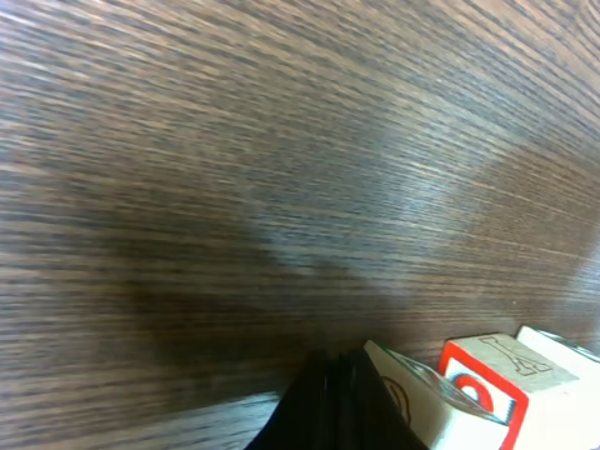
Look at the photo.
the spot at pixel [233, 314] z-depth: 85 millimeters
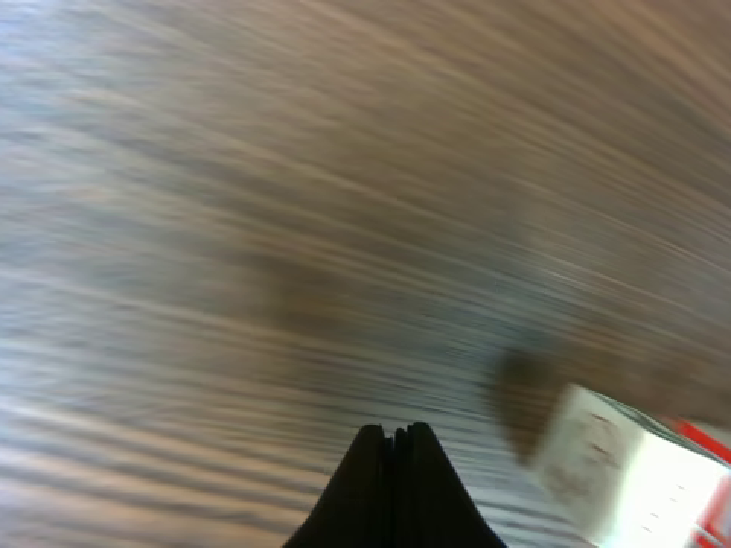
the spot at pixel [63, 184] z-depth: 95 millimeters
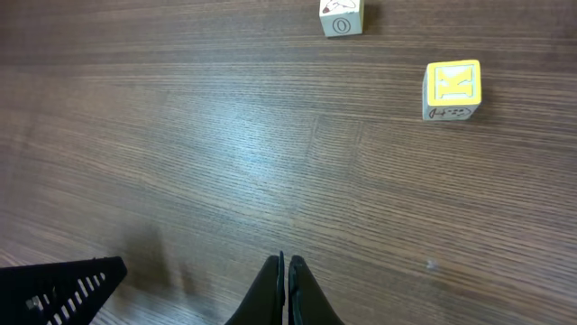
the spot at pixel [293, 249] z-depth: 230 millimeters
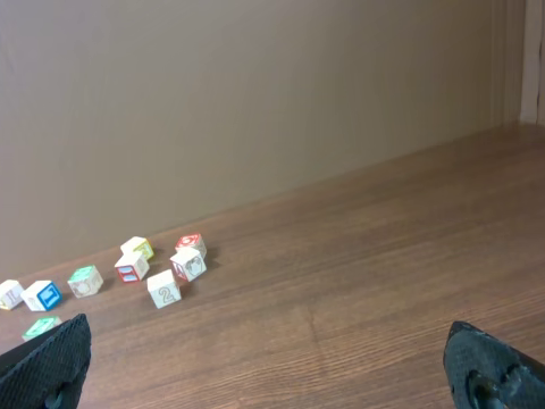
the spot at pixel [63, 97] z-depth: 520 millimeters
